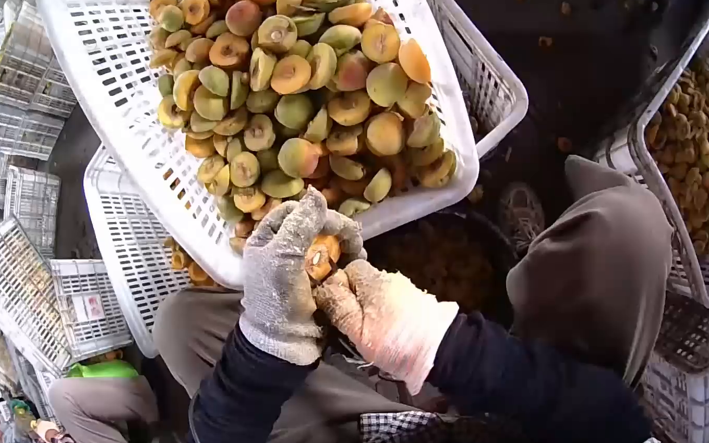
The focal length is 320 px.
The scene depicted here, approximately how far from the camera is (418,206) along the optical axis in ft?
1.188

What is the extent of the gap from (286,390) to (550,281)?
0.253m

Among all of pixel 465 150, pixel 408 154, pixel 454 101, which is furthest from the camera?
pixel 408 154

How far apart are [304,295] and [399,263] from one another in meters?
0.409

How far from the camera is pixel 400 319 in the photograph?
0.683ft

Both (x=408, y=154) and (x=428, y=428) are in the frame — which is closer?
(x=428, y=428)

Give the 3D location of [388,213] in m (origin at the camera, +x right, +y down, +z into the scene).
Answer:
(0.039, -0.009, 0.372)

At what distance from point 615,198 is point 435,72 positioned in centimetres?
20.7

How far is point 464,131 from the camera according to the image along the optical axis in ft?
1.017

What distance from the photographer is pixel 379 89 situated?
326 millimetres

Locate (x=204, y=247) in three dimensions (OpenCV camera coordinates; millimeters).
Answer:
(-195, 37, 387)

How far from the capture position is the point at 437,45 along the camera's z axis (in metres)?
0.260

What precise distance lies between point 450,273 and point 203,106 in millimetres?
479

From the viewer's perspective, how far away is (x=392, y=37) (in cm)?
31.0

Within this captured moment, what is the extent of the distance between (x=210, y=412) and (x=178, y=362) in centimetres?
10.2

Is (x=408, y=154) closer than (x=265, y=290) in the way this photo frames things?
No

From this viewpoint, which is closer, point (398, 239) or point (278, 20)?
point (278, 20)

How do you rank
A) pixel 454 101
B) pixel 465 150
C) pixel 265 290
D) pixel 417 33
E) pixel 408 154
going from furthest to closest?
pixel 408 154
pixel 465 150
pixel 454 101
pixel 417 33
pixel 265 290

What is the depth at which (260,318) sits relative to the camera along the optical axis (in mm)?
212

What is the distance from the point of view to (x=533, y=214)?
1.867 feet

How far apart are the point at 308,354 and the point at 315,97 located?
0.295 meters

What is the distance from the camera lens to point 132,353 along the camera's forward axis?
1082mm

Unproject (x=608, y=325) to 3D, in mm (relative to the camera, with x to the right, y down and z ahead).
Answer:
(203, 87, 186)
